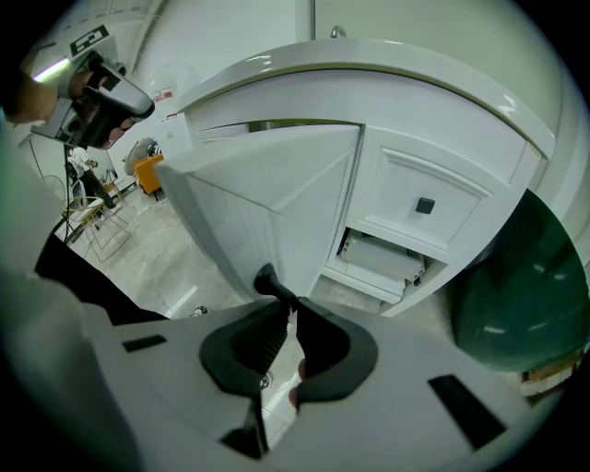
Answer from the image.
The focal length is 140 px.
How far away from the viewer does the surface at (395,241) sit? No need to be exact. 27 cm
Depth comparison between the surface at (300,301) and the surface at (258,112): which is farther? The surface at (258,112)
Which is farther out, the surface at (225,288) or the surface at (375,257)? The surface at (225,288)
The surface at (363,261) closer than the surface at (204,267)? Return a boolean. True
